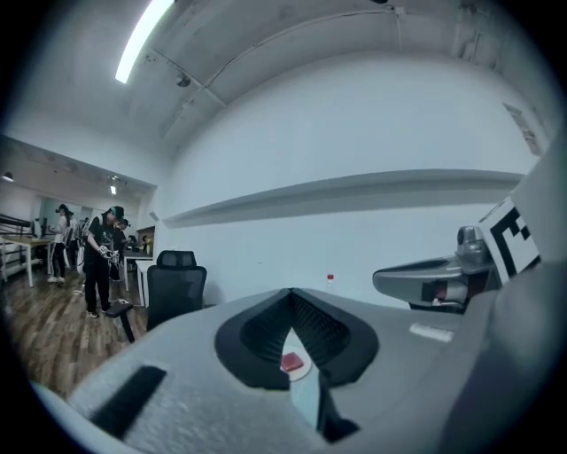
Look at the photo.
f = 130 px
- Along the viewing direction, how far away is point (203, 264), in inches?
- 54.7 inches
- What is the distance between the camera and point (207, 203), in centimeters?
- 121.1 centimeters
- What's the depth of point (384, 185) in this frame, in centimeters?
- 68.6 centimeters
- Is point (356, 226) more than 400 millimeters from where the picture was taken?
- Yes
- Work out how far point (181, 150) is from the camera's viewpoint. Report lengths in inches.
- 83.6 inches
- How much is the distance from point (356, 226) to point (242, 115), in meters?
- 1.635 meters
